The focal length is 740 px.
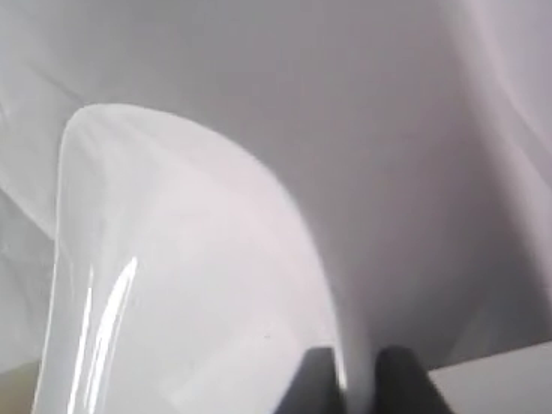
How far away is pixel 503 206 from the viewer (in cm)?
45.7

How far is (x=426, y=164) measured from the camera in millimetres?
442

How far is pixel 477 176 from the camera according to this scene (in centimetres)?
44.9

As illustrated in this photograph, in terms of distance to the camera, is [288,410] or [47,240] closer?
[288,410]

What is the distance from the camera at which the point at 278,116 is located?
0.412 metres

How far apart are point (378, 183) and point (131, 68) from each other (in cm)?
15.8

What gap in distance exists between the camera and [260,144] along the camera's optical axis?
422mm

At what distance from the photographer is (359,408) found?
3.84 inches

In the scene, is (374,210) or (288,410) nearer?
(288,410)

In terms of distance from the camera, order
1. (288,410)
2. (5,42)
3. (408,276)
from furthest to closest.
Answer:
(408,276), (5,42), (288,410)

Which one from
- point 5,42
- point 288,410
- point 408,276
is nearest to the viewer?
point 288,410

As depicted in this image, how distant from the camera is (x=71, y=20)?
1.220 feet

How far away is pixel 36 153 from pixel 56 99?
0.121 ft

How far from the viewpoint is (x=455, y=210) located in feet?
1.510

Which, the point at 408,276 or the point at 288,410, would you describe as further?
the point at 408,276

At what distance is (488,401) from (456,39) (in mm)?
199

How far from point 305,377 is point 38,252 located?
0.386 m

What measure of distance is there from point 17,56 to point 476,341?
32.5 centimetres

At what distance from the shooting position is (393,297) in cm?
48.6

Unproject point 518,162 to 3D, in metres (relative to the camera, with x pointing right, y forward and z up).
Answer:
(0.149, 0.443, 0.027)

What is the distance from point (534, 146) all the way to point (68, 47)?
265mm

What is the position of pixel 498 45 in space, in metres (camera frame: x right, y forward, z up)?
(0.122, 0.396, 0.088)

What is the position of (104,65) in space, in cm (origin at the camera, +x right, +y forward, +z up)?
(-8.7, 38.8, 7.2)
